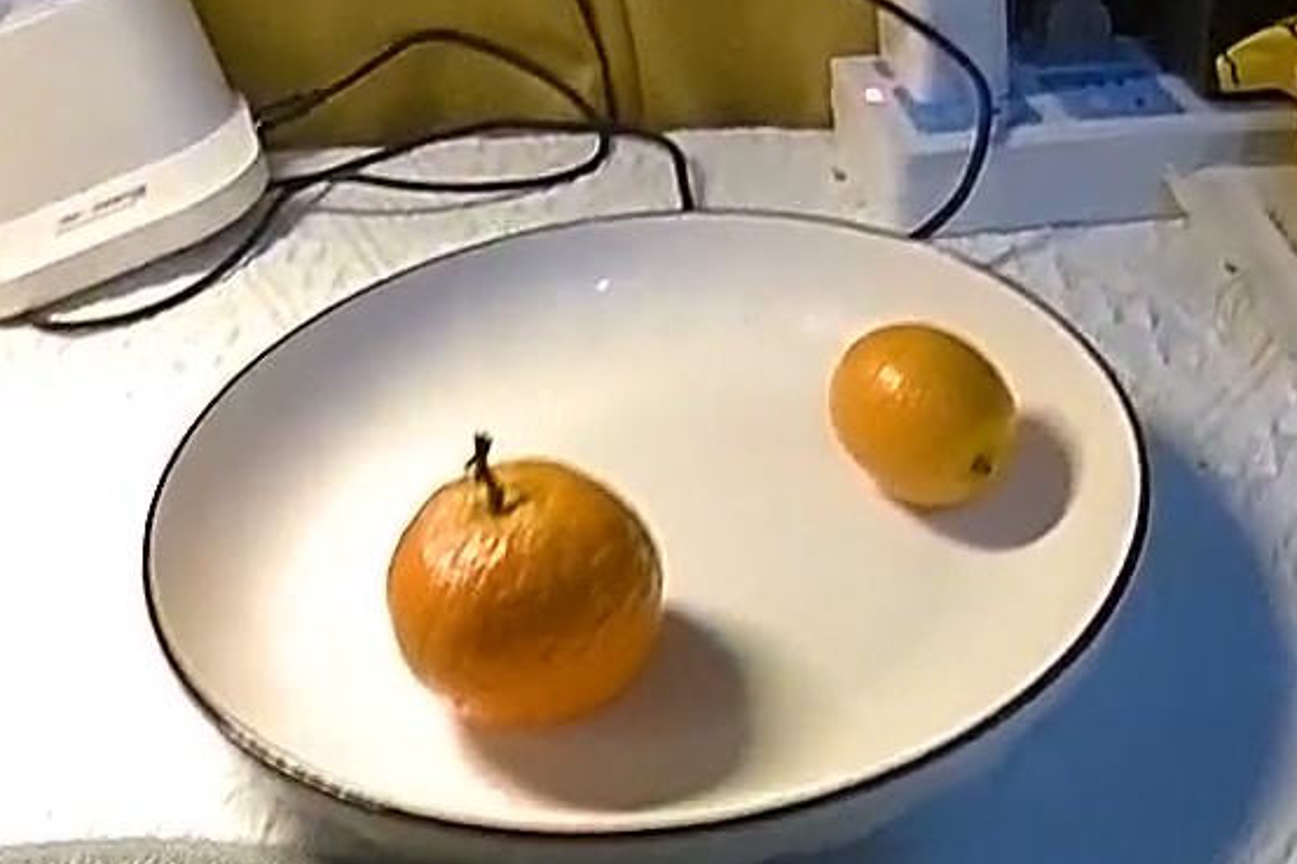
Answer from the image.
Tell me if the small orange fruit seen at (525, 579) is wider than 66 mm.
nope

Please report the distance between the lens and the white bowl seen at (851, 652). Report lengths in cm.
24.0 cm

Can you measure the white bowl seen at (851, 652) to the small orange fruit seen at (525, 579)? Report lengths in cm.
6.0 cm

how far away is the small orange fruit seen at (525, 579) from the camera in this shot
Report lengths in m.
0.217 m

